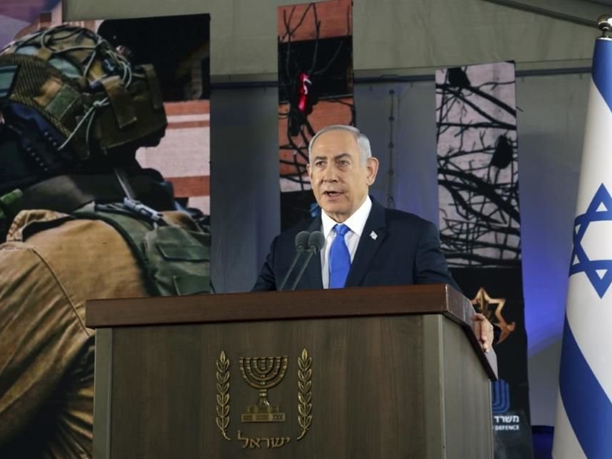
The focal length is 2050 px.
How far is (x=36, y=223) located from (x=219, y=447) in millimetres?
6500

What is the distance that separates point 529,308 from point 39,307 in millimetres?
2304

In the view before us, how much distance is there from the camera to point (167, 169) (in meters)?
9.83

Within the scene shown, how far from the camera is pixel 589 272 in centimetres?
754

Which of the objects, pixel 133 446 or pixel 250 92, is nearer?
pixel 133 446

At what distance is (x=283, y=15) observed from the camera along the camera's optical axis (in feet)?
32.0

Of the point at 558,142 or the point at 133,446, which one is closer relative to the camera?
the point at 133,446

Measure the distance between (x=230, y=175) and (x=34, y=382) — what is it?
1.35 metres

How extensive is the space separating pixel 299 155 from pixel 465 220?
2.73ft

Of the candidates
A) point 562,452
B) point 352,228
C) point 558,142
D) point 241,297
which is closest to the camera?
point 241,297

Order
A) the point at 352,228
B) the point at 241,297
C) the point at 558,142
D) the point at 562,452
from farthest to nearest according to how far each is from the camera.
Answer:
the point at 558,142 > the point at 562,452 > the point at 352,228 > the point at 241,297

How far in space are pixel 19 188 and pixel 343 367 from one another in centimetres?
677

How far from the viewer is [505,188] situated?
916 centimetres

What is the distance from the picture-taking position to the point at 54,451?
950 cm

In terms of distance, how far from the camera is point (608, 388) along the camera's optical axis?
7277mm

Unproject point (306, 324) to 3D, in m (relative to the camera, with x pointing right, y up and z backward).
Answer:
(0.00, -0.17, -3.61)

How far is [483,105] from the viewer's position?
9.27 meters

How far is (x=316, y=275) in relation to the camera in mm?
5203

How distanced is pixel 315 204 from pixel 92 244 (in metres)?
1.18

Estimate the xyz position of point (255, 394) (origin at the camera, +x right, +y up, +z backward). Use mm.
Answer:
(-89, -290, -3601)

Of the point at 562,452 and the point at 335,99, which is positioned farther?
the point at 335,99

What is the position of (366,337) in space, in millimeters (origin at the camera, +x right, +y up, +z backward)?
(105, -186, -3544)

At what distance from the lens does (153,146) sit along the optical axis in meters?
9.97
